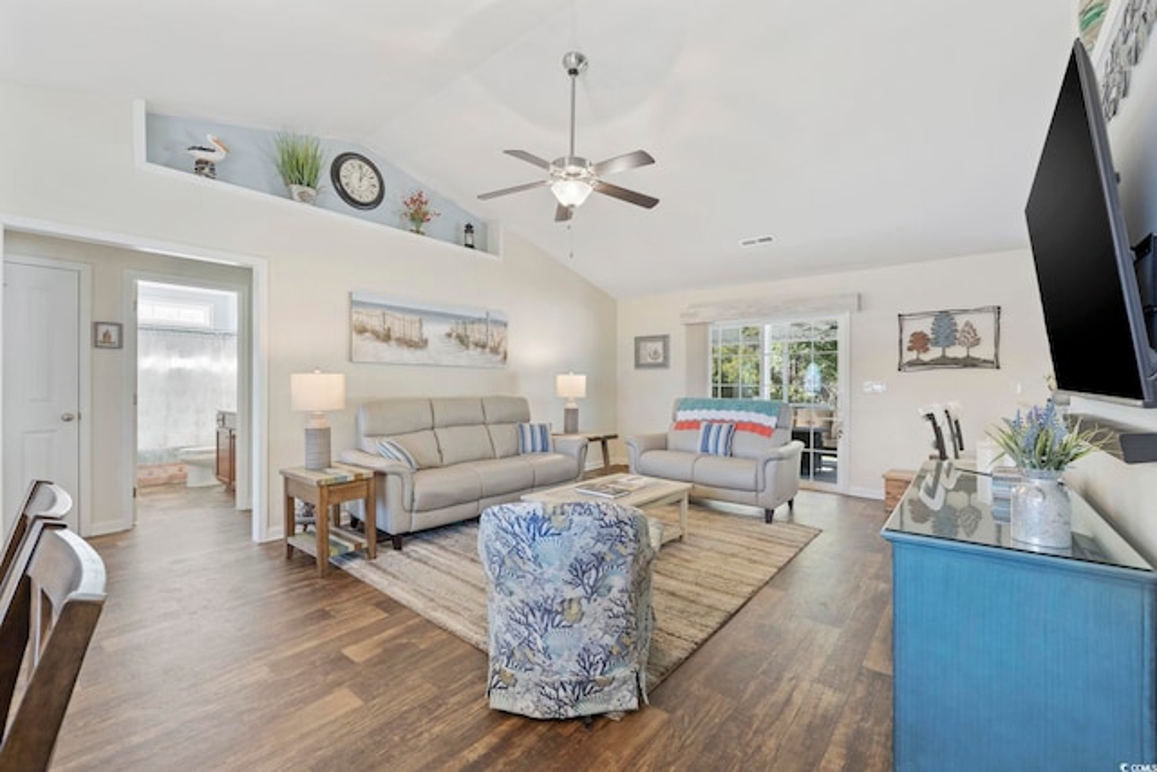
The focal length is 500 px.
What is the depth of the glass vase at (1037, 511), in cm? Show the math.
Opposite edges: (1040, 469), (1040, 551)
True size: about 19.6 cm
Apparent size = 551 - 469 = 82 px
Distance = focal length * true size / apparent size = 500 * 19.6 / 82 = 119.5 cm
